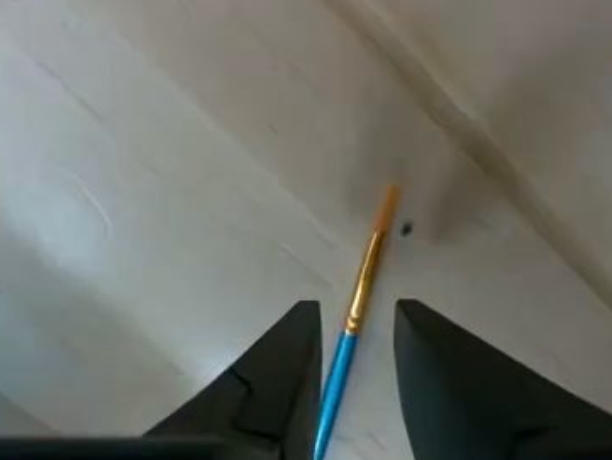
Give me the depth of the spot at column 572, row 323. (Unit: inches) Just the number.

4.7

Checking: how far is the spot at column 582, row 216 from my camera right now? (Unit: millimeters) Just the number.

107

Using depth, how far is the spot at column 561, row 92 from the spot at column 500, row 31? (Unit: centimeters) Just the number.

1.6

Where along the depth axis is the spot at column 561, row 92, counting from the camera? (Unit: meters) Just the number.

0.097

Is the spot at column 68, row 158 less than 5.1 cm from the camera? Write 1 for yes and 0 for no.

0

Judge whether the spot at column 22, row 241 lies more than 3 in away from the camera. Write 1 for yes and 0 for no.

1

